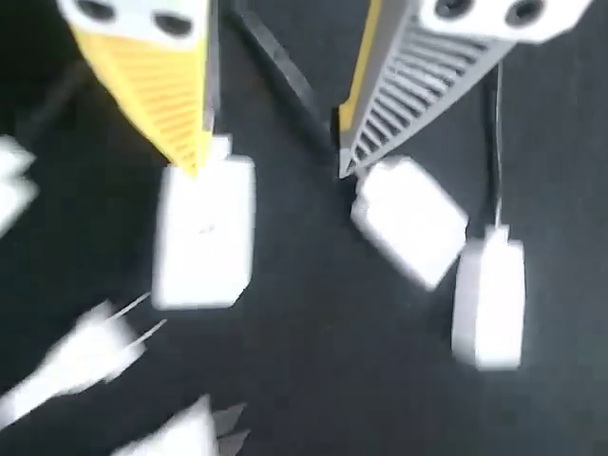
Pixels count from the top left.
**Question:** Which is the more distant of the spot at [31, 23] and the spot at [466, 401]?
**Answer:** the spot at [466, 401]

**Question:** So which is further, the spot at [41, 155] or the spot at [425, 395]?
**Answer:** the spot at [425, 395]

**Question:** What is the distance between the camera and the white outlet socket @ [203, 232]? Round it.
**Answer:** 6 inches

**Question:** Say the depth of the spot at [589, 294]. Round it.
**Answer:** 10 inches

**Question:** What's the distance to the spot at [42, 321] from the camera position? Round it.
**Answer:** 6 inches

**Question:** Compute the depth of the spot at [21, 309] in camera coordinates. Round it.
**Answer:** 6 inches

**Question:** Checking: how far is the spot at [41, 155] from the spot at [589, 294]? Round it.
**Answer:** 11 inches

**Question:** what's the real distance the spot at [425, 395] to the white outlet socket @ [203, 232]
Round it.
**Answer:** 5 inches

